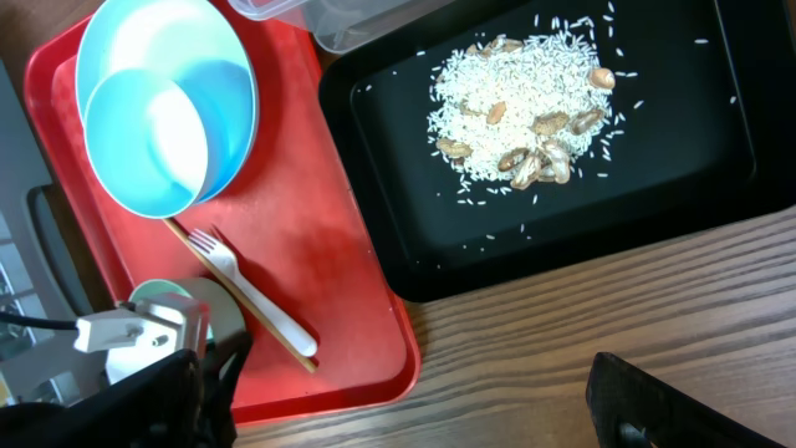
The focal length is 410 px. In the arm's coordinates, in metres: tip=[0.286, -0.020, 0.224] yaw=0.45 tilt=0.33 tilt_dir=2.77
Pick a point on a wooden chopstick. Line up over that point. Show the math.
Wooden chopstick: pixel (305, 361)
Spot straight below the gripper: (462, 213)
Error right in the picture ≈ -0.140 m
Error up in the picture ≈ -0.148 m
Picture right, in the arm's axes = (cos(yaw), sin(yaw)) = (cos(0.45), sin(0.45)) = (0.900, 0.435)
Picture up, in the arm's axes = (-sin(yaw), cos(yaw)) = (-0.435, 0.900)
Move = error right × picture right + error up × picture up = -0.140 × (0.900, 0.435) + (-0.148) × (-0.435, 0.900) = (-0.062, -0.194) m
New position = tip + move = (0.286, -0.020) + (-0.062, -0.194) = (0.224, -0.214) m
Distance to move = √((-0.062)² + (-0.194)²) = 0.204 m
Lined up before the move (within 0.02 m)? 0.204 ≥ 0.02, so no
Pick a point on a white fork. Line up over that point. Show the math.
White fork: pixel (212, 248)
Spot straight below the gripper: (462, 213)
Error right in the picture ≈ -0.231 m
Error up in the picture ≈ -0.044 m
Picture right, in the arm's axes = (cos(yaw), sin(yaw)) = (cos(0.45), sin(0.45)) = (0.900, 0.435)
Picture up, in the arm's axes = (-sin(yaw), cos(yaw)) = (-0.435, 0.900)
Move = error right × picture right + error up × picture up = -0.231 × (0.900, 0.435) + (-0.044) × (-0.435, 0.900) = (-0.189, -0.140) m
New position = tip + move = (0.286, -0.020) + (-0.189, -0.140) = (0.097, -0.160) m
Distance to move = √((-0.189)² + (-0.140)²) = 0.235 m
Lined up before the move (within 0.02 m)? 0.235 ≥ 0.02, so no
